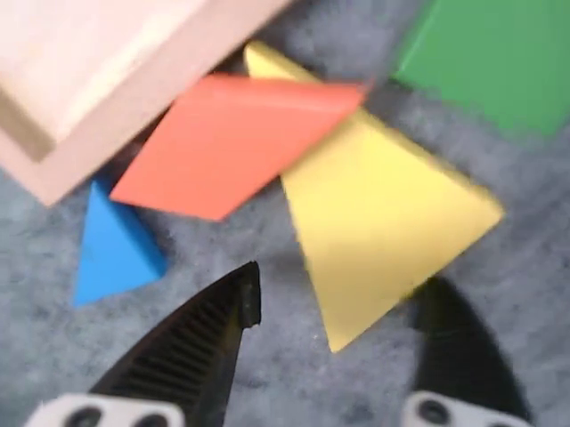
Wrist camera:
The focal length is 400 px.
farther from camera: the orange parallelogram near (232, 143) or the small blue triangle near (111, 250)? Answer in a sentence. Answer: The small blue triangle is farther.
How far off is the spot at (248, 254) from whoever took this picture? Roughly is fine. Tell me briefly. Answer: 13 cm from the camera.
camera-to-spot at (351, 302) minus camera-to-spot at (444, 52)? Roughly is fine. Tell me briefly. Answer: By about 4 cm.
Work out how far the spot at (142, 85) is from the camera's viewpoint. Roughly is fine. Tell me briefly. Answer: 9 cm, roughly.
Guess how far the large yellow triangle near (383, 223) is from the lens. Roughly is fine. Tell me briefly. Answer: Somewhere near 10 cm.
